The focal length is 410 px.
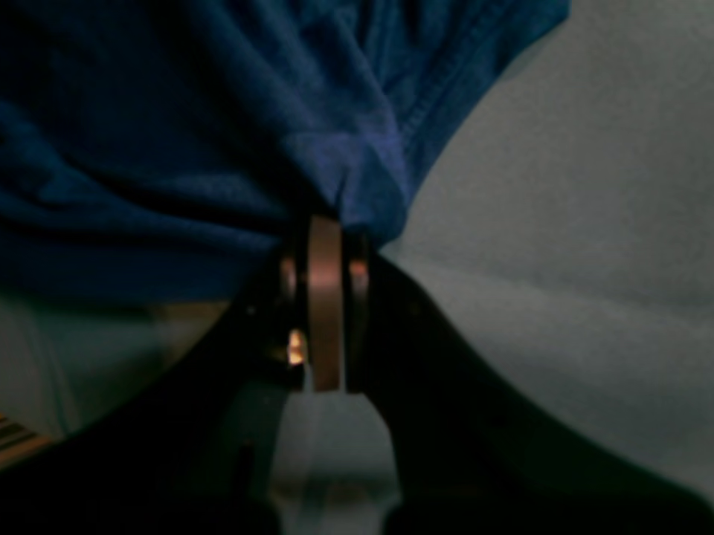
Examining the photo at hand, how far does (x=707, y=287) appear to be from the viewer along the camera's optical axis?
0.494 ft

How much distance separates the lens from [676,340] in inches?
6.02

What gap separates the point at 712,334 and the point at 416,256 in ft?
0.352

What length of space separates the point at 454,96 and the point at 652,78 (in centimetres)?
7.6

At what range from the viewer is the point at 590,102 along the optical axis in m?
0.161

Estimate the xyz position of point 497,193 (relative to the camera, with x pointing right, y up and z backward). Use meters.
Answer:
(0.057, 0.030, -0.169)

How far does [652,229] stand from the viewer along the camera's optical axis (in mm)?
155

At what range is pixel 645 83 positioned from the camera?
157mm

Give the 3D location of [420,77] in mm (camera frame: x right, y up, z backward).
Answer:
(22, 66, -144)

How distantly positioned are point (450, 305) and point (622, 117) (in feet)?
0.314

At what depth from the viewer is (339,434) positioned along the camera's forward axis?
16.4 centimetres

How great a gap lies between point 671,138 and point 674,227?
0.032m

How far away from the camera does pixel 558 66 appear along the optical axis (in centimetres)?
16.4

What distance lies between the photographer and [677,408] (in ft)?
0.501

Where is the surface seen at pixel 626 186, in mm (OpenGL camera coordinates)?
(101, 30, -158)

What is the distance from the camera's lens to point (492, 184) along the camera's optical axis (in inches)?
6.68

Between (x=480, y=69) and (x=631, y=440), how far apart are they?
5.83 inches

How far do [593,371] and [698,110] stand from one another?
0.102m
